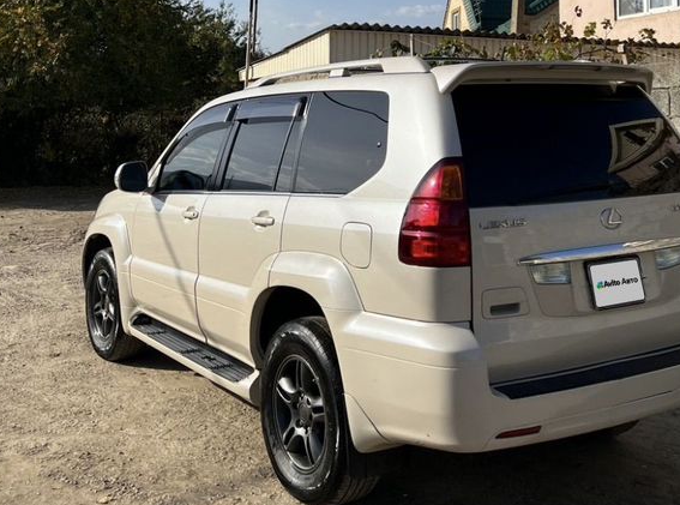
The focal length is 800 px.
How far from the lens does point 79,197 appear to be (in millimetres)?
17166

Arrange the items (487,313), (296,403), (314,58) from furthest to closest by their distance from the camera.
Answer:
(314,58) > (296,403) > (487,313)

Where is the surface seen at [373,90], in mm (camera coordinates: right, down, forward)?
(145, -701, 3437)

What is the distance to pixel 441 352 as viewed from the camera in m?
2.85

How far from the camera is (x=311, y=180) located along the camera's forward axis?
11.9ft

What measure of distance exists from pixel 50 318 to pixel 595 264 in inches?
208

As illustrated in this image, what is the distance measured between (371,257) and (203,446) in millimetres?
1740

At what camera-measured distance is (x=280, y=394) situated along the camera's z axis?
145 inches

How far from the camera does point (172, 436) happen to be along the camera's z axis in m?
4.38

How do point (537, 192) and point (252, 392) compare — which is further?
point (252, 392)

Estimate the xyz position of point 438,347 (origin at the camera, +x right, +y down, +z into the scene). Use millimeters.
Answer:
(351, 338, 2858)

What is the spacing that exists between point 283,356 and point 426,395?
0.90m

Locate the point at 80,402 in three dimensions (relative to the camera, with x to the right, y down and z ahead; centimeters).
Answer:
(-160, 93, 490)

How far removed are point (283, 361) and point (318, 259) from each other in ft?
1.76

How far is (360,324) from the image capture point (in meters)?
3.12

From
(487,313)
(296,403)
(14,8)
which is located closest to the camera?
(487,313)

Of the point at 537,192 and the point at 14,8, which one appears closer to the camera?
the point at 537,192

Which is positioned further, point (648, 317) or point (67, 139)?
point (67, 139)

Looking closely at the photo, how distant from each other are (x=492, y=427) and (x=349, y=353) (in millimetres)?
623

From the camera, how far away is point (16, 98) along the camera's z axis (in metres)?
16.3

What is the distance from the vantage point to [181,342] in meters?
4.72

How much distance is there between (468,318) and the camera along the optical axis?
291 centimetres

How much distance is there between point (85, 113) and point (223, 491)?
1652cm
